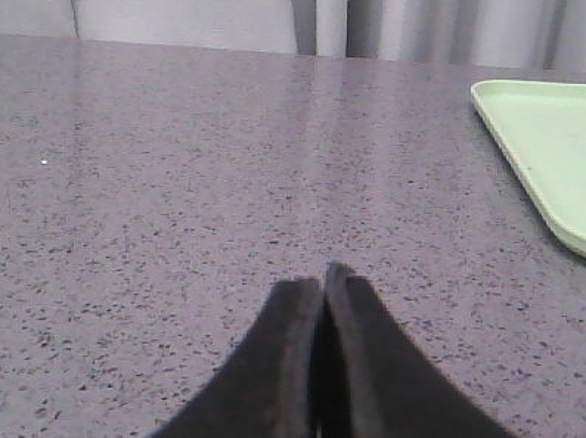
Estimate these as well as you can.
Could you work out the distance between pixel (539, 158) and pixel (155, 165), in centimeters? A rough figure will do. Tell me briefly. Around 23 centimeters.
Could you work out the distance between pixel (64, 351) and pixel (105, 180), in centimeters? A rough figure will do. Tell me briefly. Around 14 centimeters.
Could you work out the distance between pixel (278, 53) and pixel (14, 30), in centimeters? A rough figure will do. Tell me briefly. Around 23 centimeters.
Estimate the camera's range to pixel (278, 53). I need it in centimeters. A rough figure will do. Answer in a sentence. Its depth is about 63 centimeters.
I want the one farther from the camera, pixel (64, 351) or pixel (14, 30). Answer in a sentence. That's pixel (14, 30).
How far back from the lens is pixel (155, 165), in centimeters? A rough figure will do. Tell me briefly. Maybe 40 centimeters.
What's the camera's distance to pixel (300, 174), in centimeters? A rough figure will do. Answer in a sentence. The depth is 40 centimeters.
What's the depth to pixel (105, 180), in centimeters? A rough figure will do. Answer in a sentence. It's about 38 centimeters away.
